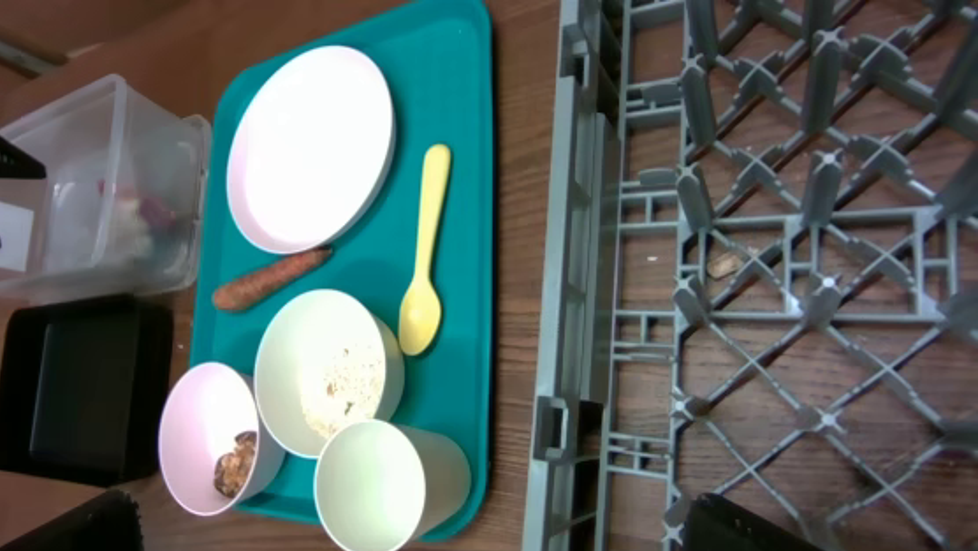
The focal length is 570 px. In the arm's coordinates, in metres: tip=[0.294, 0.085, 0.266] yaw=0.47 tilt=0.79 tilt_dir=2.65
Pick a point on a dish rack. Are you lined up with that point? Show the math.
Dish rack: at (795, 222)
Going straight down, the gripper lands at: (647, 455)
Error right in the picture ≈ 0.082 m
Error up in the picture ≈ 0.120 m
Picture right, in the arm's axes = (cos(yaw), sin(yaw)) = (cos(0.47), sin(0.47)) = (0.892, 0.453)
Picture up, in the arm's axes = (-sin(yaw), cos(yaw)) = (-0.453, 0.892)
Move = error right × picture right + error up × picture up = 0.082 × (0.892, 0.453) + 0.120 × (-0.453, 0.892) = (0.019, 0.144) m
Goal = tip + move = (0.294, 0.085) + (0.019, 0.144) = (0.313, 0.229) m
Distance to move = √(0.019² + 0.144²) = 0.145 m
Lined up (within 0.02 m)? 0.145 ≥ 0.02, so no
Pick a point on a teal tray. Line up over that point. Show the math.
Teal tray: at (424, 41)
Going straight down, the gripper lands at: (647, 455)
Error right in the picture ≈ -0.149 m
Error up in the picture ≈ 0.323 m
Picture right, in the arm's axes = (cos(yaw), sin(yaw)) = (cos(0.47), sin(0.47)) = (0.892, 0.453)
Picture up, in the arm's axes = (-sin(yaw), cos(yaw)) = (-0.453, 0.892)
Move = error right × picture right + error up × picture up = -0.149 × (0.892, 0.453) + 0.323 × (-0.453, 0.892) = (-0.279, 0.221) m
Goal = tip + move = (0.294, 0.085) + (-0.279, 0.221) = (0.015, 0.306) m
Distance to move = √((-0.279)² + 0.221²) = 0.356 m
Lined up to begin with (within 0.02 m)? 0.356 ≥ 0.02, so no
